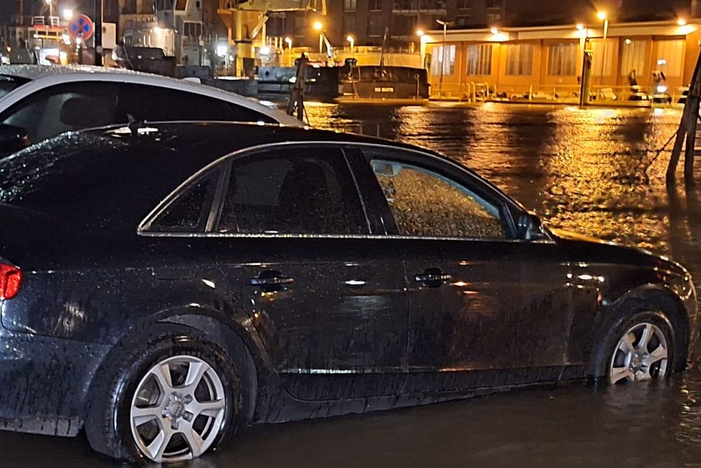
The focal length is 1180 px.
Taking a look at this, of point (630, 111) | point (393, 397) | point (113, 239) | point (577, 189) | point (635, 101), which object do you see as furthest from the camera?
point (635, 101)

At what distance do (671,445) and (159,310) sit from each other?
2743 mm

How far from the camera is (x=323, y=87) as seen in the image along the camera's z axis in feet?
194

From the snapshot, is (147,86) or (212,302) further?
(147,86)

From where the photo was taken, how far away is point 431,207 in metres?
6.37

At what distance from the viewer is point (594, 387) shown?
703 cm

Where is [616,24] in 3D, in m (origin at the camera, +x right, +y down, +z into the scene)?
(14.35, -11.32, 66.37)

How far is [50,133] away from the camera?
316 inches

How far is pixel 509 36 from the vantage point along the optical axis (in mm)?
72404

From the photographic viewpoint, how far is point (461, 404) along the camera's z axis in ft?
21.7

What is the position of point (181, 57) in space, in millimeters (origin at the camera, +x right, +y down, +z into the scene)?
(-10847, -11319, 75510)

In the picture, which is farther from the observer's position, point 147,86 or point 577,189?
point 577,189

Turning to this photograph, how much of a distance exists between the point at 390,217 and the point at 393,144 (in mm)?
575

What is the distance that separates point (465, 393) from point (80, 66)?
389 centimetres

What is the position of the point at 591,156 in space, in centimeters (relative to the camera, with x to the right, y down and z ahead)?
(502, -161, 2543)

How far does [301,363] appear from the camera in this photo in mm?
5633

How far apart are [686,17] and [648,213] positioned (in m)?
51.3

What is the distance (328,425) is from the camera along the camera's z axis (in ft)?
20.0

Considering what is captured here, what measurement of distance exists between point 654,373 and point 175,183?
339 cm

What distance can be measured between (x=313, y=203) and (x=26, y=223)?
1465 millimetres

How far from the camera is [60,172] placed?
18.6 ft

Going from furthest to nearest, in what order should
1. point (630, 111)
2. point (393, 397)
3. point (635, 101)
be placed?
point (635, 101) → point (630, 111) → point (393, 397)

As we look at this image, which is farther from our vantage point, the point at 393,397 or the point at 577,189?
the point at 577,189
